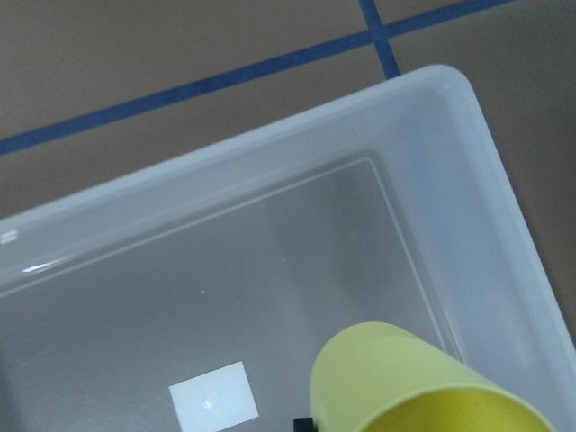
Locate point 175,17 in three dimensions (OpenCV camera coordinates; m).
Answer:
(-0.071, -0.127, 0.263)

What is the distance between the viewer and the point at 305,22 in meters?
0.269

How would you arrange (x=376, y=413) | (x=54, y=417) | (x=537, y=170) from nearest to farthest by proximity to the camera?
(x=376, y=413)
(x=54, y=417)
(x=537, y=170)

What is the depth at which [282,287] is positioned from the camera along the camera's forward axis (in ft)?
0.840

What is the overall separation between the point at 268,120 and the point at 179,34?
0.254 feet

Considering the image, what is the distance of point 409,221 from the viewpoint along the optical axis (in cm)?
26.1

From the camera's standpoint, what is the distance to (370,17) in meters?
0.273

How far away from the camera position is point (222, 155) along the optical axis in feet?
0.528

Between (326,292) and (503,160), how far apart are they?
145 millimetres

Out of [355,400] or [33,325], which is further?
[33,325]

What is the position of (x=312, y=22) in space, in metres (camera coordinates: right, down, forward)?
(0.016, -0.126, 0.270)

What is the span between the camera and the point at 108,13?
26.1 cm

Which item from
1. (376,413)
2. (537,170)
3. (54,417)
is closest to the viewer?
(376,413)

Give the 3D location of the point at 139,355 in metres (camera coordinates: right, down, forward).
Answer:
(-0.088, 0.081, 0.247)

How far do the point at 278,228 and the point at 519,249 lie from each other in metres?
0.134

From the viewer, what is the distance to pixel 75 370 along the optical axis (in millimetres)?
244

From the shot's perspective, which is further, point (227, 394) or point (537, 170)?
point (537, 170)

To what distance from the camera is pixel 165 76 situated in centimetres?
26.0

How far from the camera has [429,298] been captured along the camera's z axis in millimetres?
260

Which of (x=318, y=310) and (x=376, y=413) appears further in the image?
(x=318, y=310)

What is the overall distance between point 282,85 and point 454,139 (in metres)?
0.122

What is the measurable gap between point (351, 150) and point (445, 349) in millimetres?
136

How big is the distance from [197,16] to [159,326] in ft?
0.634
